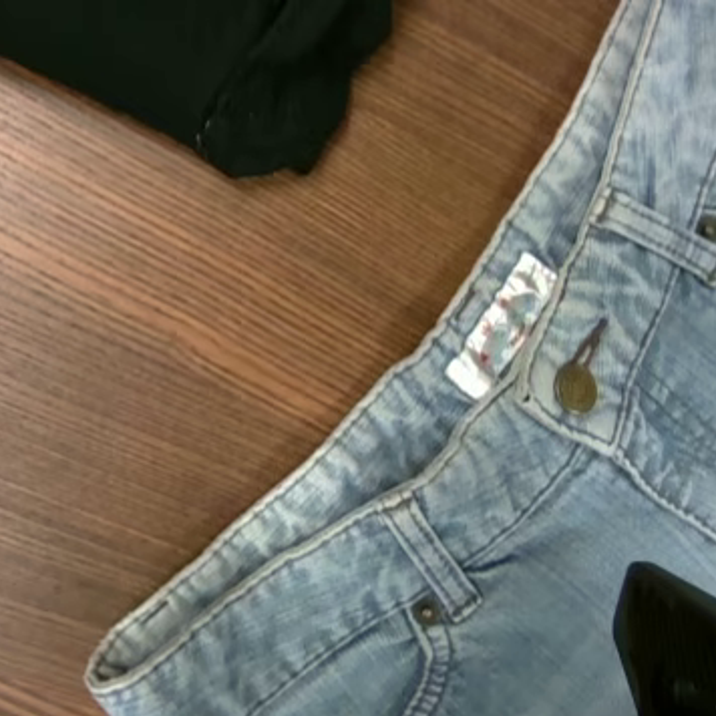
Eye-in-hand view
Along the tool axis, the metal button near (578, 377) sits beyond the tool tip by 13.4 centimetres.
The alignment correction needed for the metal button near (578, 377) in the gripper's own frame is 9.6 centimetres right and 3.3 centimetres down.
